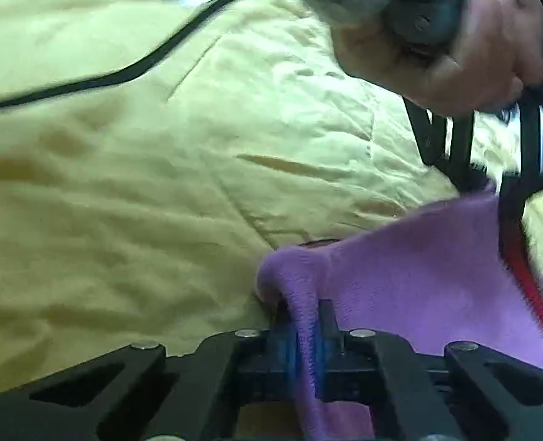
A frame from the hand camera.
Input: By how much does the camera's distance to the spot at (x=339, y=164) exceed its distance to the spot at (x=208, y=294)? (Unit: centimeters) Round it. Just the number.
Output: 11
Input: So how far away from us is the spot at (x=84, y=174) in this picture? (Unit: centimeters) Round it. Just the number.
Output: 16
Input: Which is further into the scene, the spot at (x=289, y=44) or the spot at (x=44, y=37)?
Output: spot at (x=289, y=44)
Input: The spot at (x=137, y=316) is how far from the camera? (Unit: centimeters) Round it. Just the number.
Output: 14
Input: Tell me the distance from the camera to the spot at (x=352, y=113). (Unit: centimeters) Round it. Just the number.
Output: 33
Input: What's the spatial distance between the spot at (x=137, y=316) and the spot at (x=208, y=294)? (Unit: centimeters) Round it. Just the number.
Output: 3
